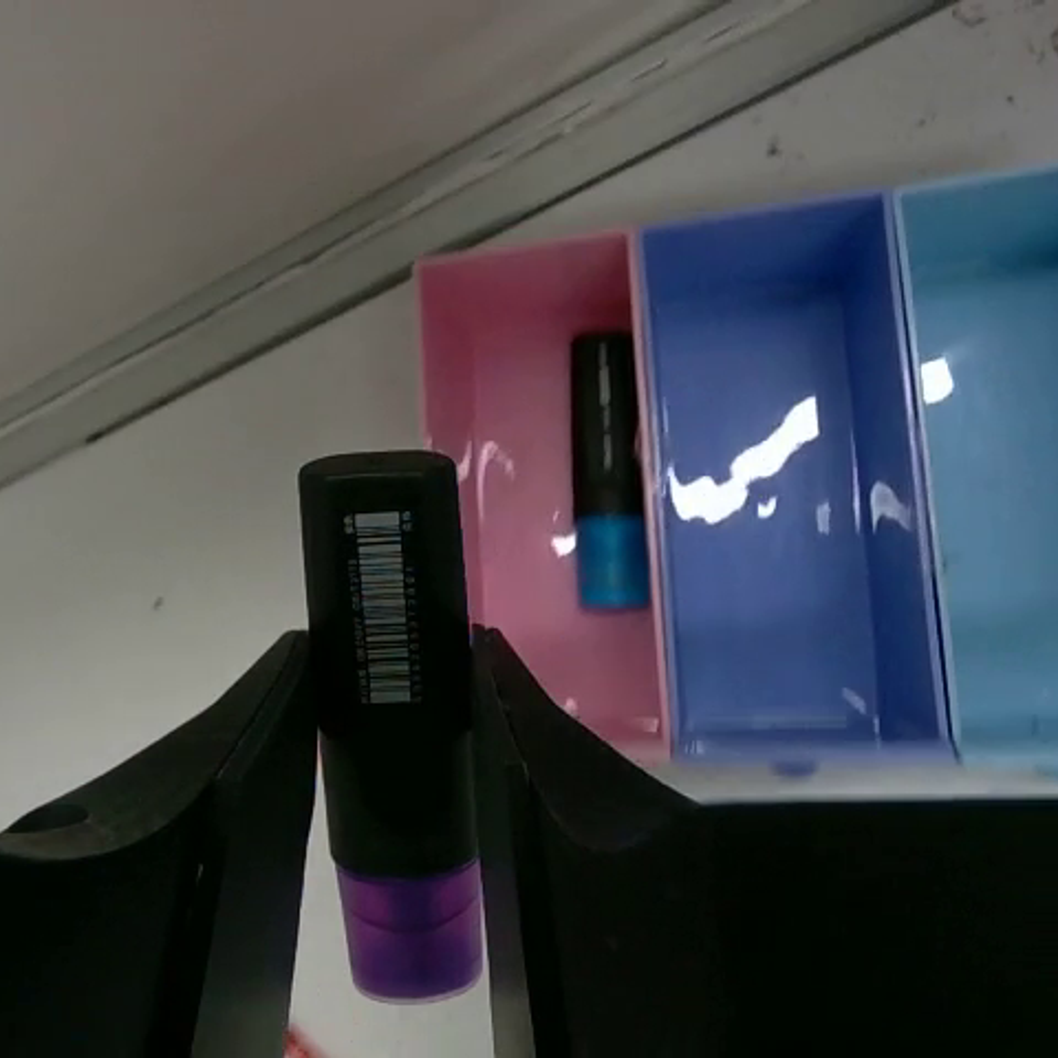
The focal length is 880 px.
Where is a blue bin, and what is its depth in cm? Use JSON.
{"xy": [792, 534], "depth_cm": 31.1}
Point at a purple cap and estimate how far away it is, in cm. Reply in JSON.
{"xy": [411, 926], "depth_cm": 13.6}
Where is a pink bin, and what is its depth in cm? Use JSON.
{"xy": [503, 314], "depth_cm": 32.8}
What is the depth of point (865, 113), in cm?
32.4
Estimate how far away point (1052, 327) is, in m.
0.294
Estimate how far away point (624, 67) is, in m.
0.364
